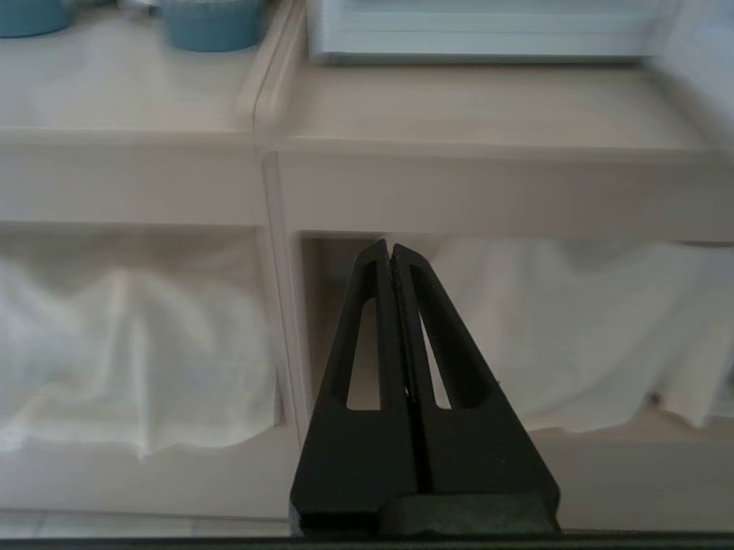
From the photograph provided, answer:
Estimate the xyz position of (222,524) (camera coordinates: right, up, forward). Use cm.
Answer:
(-28.9, -49.6, 97.1)

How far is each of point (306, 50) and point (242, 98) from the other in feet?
0.569

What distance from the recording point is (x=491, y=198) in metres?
0.461

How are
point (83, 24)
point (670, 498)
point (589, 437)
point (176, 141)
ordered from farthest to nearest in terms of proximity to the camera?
1. point (670, 498)
2. point (589, 437)
3. point (83, 24)
4. point (176, 141)

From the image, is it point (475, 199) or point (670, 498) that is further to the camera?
point (670, 498)

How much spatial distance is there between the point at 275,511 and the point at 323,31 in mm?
844

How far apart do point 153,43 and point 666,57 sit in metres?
0.548

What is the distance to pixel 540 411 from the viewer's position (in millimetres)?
752

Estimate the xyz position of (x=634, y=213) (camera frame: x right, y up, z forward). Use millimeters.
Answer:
(248, 58, 473)

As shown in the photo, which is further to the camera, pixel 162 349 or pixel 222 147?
pixel 162 349

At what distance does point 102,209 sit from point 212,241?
0.261 meters

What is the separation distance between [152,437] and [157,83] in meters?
0.517

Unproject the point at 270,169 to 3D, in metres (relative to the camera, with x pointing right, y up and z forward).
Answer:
(-0.087, 0.094, 0.443)

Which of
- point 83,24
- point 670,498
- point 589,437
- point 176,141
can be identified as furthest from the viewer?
point 670,498

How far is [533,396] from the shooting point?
748 millimetres

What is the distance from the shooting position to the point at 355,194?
0.457m

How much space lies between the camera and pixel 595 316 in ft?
2.271

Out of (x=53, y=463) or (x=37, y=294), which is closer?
(x=37, y=294)

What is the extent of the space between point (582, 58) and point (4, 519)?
1.299m

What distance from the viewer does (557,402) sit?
2.458ft

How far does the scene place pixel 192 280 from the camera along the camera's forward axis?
708 millimetres

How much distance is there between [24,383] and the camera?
2.512 feet

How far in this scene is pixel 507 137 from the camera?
430 mm
